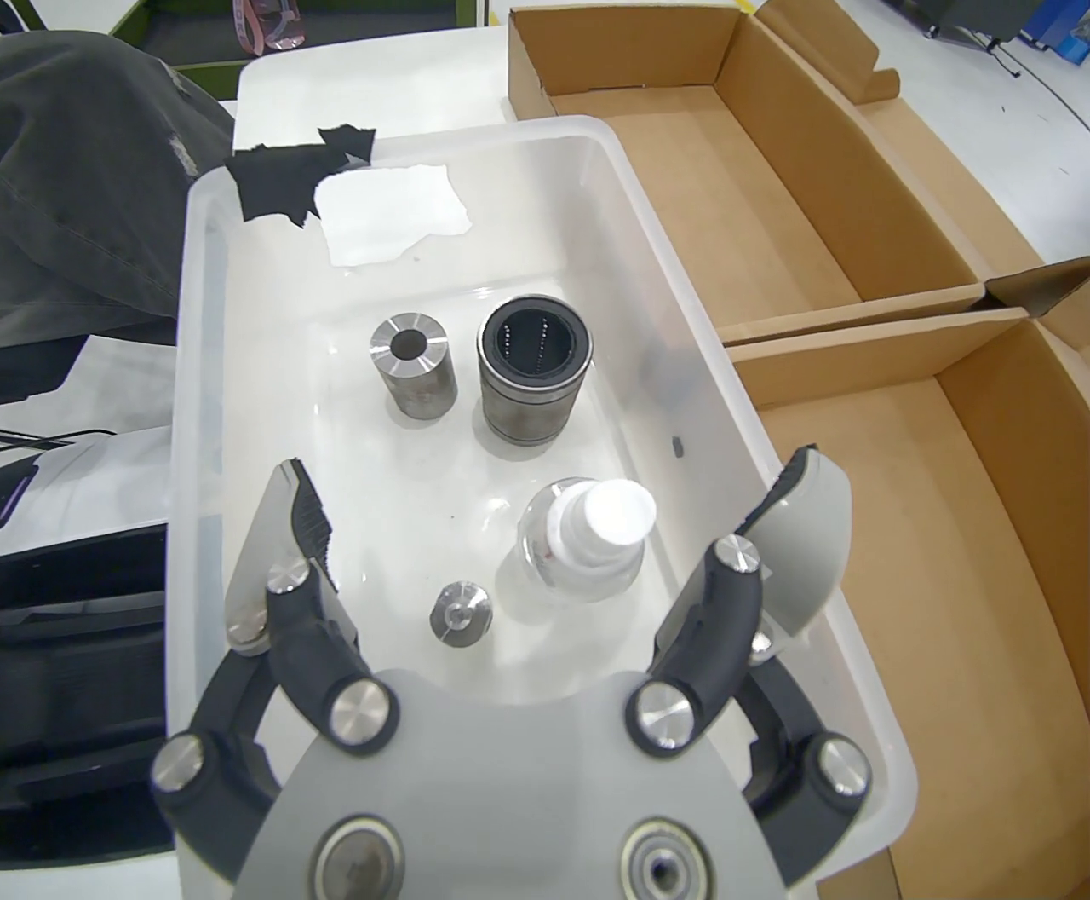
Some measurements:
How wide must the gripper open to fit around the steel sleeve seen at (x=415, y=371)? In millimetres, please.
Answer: About 35 mm
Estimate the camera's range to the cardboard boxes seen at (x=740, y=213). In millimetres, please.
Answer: About 312 mm
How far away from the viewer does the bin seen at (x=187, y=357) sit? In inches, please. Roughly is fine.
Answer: About 6 in
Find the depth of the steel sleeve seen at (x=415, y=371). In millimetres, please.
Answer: About 195 mm
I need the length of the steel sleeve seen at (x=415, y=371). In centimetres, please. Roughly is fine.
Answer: About 6 cm
